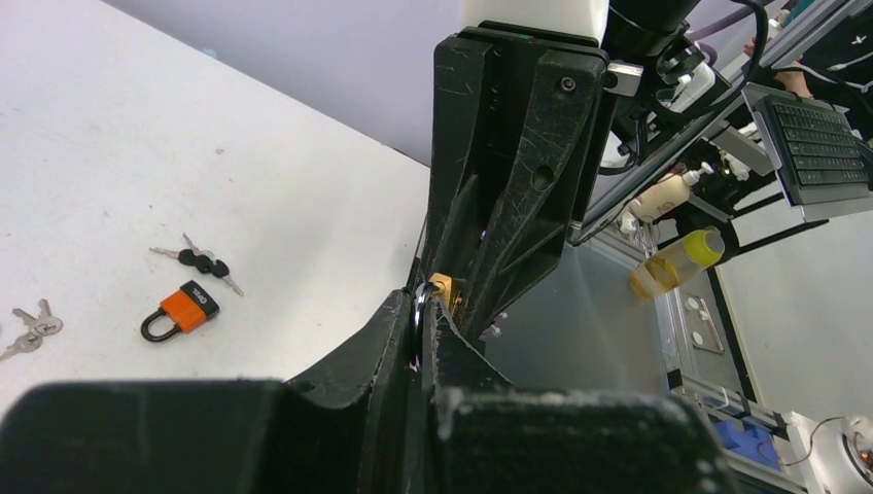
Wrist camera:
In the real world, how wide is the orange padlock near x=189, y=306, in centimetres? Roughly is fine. Approx. 4 centimetres
